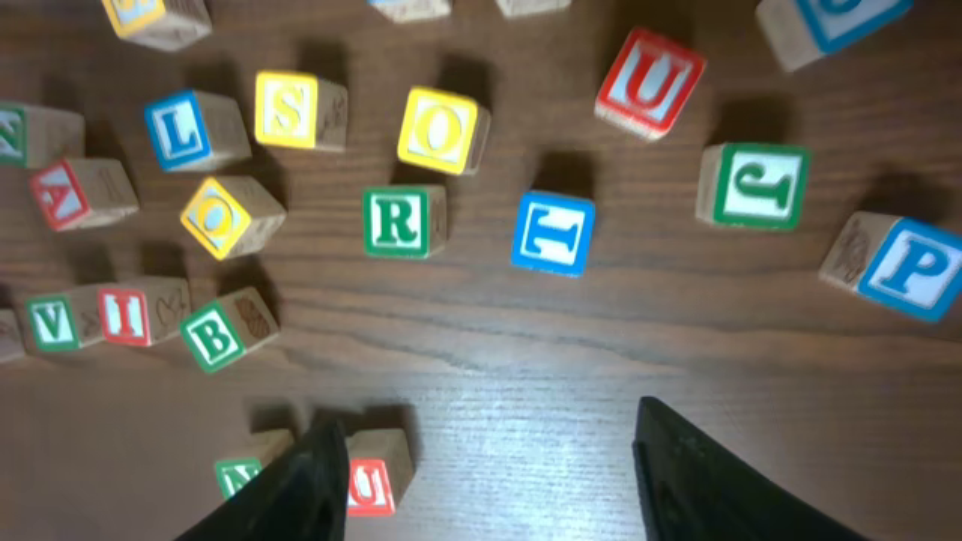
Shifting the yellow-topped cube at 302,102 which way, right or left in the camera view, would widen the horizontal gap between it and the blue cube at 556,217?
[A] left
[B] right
[A] left

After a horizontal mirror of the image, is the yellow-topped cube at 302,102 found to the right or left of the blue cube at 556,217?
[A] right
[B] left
[A] right

